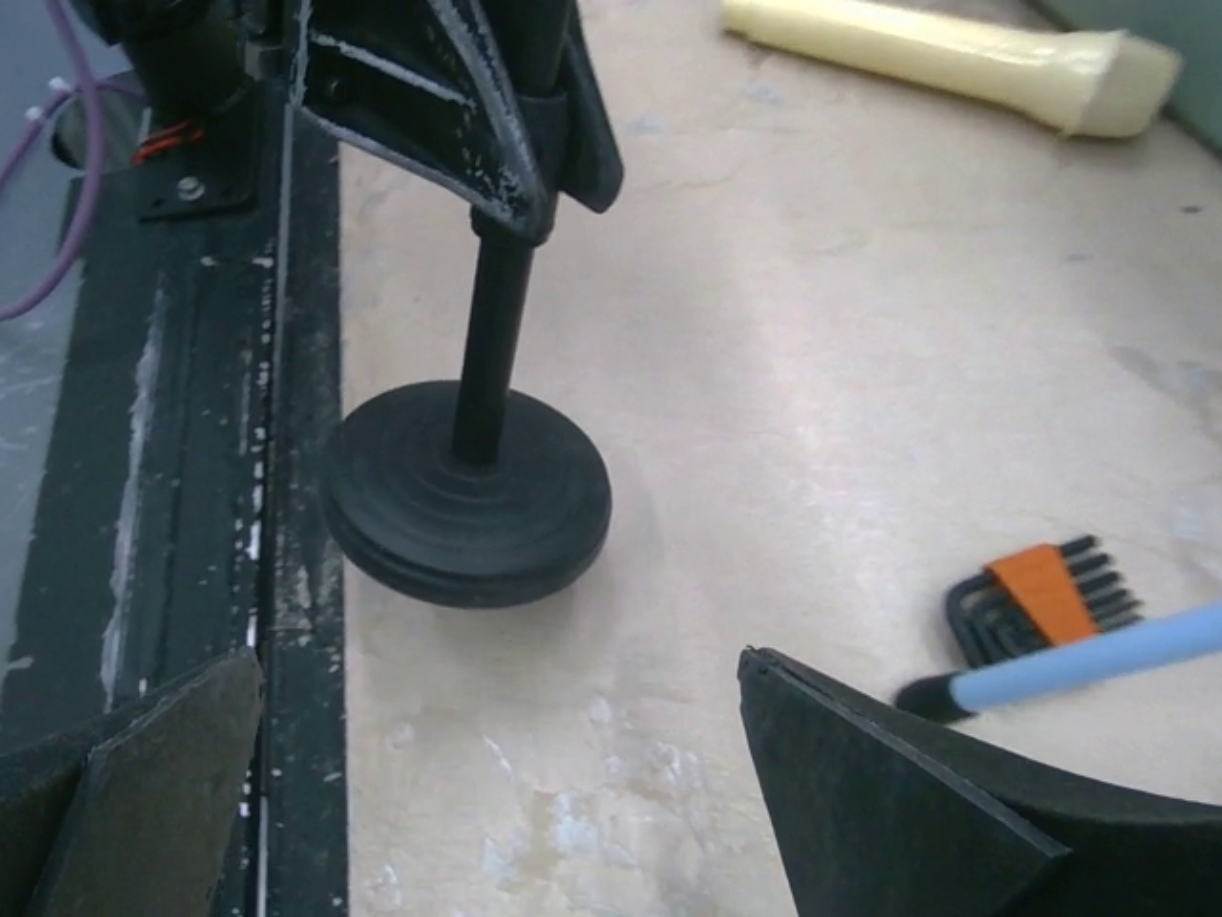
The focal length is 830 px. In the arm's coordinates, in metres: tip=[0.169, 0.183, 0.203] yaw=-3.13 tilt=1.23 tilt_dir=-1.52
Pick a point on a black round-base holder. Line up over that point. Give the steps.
Black round-base holder: pixel (476, 535)
Spot straight below the gripper: (557, 801)
Gap right in the picture ≈ -0.020 m
Gap up in the picture ≈ 0.077 m
Picture right, in the arm's axes = (cos(yaw), sin(yaw)) = (cos(-3.13), sin(-3.13)) = (-1.000, -0.012)
Picture up, in the arm's axes = (-sin(yaw), cos(yaw)) = (0.012, -1.000)
Move = gap right × picture right + gap up × picture up = -0.020 × (-1.000, -0.012) + 0.077 × (0.012, -1.000) = (0.021, -0.077) m
New position = tip + move = (0.169, 0.183) + (0.021, -0.077) = (0.190, 0.106) m
Length of the move = √(0.021² + (-0.077)²) = 0.080 m
Lined up already (within 0.02 m)? 0.080 ≥ 0.02, so no
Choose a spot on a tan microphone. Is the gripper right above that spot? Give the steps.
Tan microphone: pixel (1089, 81)
Spot straight below the gripper: (557, 801)
Gap right in the picture ≈ 0.279 m
Gap up in the picture ≈ 0.319 m
Picture right, in the arm's axes = (cos(yaw), sin(yaw)) = (cos(-3.13), sin(-3.13)) = (-1.000, -0.012)
Picture up, in the arm's axes = (-sin(yaw), cos(yaw)) = (0.012, -1.000)
Move = gap right × picture right + gap up × picture up = 0.279 × (-1.000, -0.012) + 0.319 × (0.012, -1.000) = (-0.275, -0.322) m
New position = tip + move = (0.169, 0.183) + (-0.275, -0.322) = (-0.106, -0.139) m
Length of the move = √((-0.275)² + (-0.322)²) = 0.423 m
Lined up (within 0.02 m)? 0.423 ≥ 0.02, so no
